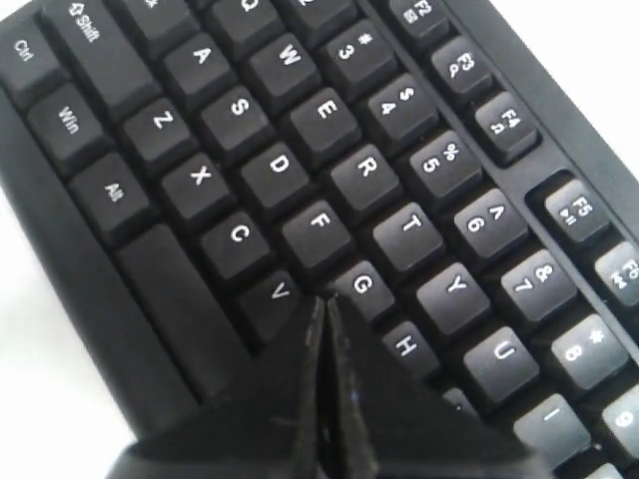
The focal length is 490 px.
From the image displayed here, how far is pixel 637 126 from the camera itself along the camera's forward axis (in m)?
0.151

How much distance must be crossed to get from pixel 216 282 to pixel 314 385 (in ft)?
0.193

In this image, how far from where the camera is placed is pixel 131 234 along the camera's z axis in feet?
0.432

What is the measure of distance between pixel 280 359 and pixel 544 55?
0.126 metres

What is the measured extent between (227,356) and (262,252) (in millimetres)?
28

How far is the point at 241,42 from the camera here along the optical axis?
13.6 centimetres

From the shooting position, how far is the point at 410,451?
54mm

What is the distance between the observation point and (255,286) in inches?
5.00

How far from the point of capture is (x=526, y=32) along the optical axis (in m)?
0.153

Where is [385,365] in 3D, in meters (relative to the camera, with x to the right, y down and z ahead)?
(0.011, 0.024, 0.082)

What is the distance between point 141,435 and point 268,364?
2.70 inches

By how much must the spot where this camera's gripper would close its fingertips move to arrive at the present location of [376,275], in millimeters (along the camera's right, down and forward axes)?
(13, -19, 5)

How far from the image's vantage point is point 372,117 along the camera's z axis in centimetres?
13.1

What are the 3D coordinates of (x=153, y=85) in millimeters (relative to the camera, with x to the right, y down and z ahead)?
(-45, -37, 135)

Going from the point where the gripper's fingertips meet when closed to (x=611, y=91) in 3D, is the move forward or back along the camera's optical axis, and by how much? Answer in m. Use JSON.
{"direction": "forward", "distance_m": 0.033}

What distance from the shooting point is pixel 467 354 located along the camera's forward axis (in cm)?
12.1

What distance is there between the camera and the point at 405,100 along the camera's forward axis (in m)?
0.131

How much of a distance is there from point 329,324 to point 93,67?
9.8 centimetres

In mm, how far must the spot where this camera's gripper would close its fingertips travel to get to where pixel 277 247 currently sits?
30

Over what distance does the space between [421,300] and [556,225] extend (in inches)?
1.53

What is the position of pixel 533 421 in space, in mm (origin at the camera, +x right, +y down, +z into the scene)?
(51, 48, 118)

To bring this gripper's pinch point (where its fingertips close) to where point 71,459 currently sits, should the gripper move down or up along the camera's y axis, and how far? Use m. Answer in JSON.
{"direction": "down", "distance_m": 0.034}
